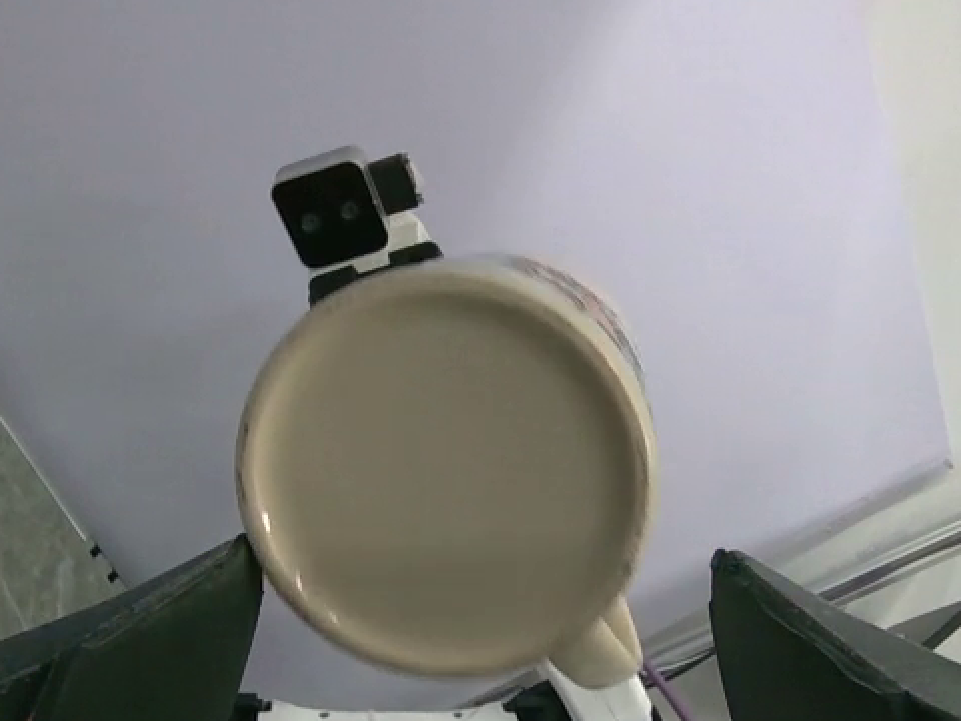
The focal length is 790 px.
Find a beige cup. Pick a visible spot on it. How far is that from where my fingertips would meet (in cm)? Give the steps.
Where the fingertips would meet: at (482, 561), depth ≈ 14.9 cm
Beige cup: at (447, 443), depth ≈ 13.7 cm
Ahead = object depth − fingertip depth = 13.7 − 14.9 = -1.2 cm
Right of the fingertips ≈ -0.6 cm
Down from the fingertips ≈ -2.2 cm
Total distance = √(ahead² + right² + down²) = √((-1.2)² + (-0.6)² + (-2.2)²) = 2.6 cm
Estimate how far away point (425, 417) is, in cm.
13.6
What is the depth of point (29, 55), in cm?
64.9
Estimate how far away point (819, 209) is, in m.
0.79
